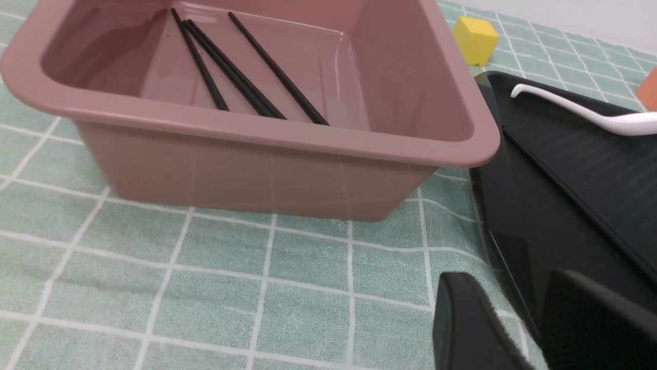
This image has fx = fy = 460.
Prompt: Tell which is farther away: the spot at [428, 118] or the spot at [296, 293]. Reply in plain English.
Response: Probably the spot at [428, 118].

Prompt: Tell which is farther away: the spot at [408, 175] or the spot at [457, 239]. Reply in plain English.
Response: Probably the spot at [457, 239].

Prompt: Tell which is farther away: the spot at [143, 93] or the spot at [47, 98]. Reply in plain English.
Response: Probably the spot at [143, 93].

